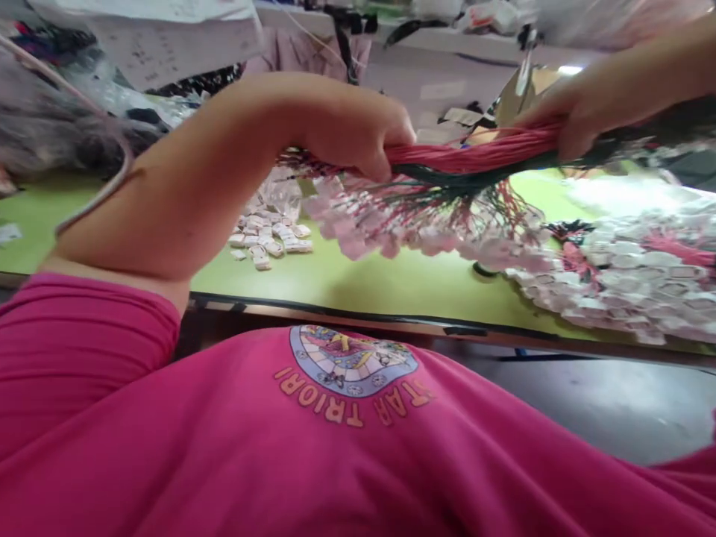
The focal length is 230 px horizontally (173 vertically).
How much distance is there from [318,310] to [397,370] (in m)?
0.225

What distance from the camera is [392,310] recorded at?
0.421 m

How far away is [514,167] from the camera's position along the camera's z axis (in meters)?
0.252

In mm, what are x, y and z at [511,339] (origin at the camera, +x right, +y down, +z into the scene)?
(278, 174, 474)

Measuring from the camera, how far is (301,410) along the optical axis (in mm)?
165

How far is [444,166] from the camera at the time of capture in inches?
9.01

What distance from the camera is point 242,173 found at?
0.509ft

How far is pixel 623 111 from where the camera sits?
7.45 inches

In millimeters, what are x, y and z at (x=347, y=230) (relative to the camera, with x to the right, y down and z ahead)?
(-13, -56, 261)

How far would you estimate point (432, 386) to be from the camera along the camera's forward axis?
0.653ft

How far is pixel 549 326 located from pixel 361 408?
1.534ft

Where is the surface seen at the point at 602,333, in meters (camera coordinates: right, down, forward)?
(0.491, 0.176, 0.548)

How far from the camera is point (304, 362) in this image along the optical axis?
206mm

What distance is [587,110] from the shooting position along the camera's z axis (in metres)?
0.189
